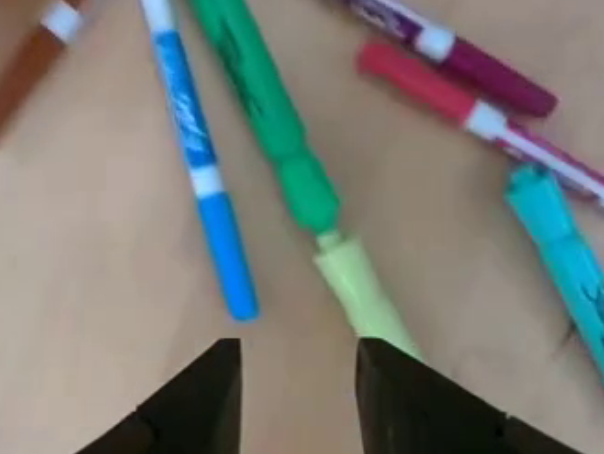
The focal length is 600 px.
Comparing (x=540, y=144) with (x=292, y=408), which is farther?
(x=540, y=144)

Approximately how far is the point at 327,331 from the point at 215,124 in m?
0.084

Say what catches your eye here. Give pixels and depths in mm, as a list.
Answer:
- yellow-green highlighter (369, 296): 212 mm
- green marker (252, 74): 205 mm
- blue marker (197, 155): 202 mm

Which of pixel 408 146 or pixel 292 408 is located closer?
pixel 292 408

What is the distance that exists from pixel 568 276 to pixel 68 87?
0.192m

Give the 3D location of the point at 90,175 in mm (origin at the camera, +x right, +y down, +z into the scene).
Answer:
(-72, -17, 195)

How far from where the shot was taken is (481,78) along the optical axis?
0.754 feet

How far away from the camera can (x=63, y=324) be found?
7.47 inches

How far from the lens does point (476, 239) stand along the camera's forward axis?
23.1 centimetres

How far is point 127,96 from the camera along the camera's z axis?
202mm

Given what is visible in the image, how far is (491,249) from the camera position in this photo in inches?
9.14

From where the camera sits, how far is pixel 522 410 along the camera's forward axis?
0.756ft

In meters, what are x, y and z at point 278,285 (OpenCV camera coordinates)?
(-0.009, 0.021, 0.210)

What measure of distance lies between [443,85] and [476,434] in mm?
175

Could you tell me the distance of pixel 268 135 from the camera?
208 millimetres

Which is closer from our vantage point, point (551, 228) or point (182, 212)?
point (182, 212)

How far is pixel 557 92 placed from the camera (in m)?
0.249

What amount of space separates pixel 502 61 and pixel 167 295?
157mm
